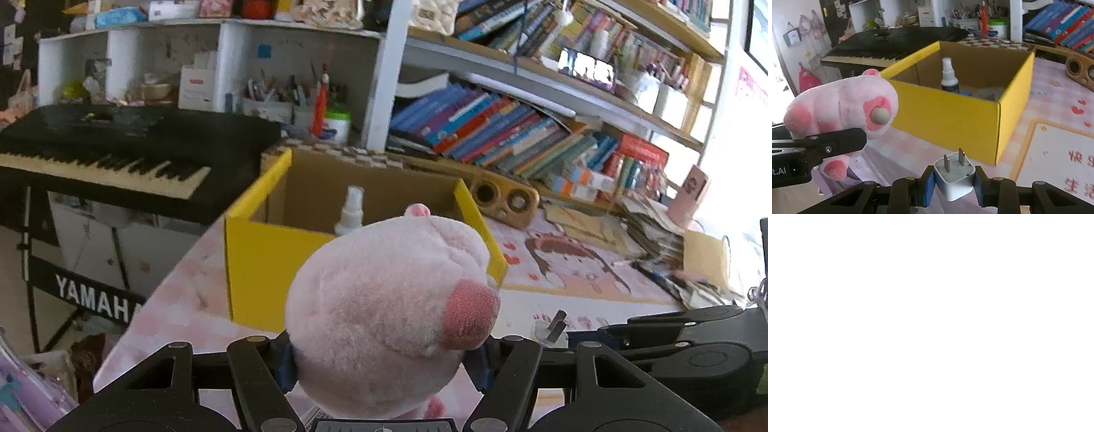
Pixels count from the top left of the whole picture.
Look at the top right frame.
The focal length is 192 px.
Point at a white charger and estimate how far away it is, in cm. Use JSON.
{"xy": [955, 174], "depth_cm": 12.4}
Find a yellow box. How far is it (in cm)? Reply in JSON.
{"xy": [960, 118], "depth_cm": 26.5}
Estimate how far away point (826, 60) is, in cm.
95.3
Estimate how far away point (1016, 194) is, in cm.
7.8
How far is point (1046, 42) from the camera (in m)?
0.62
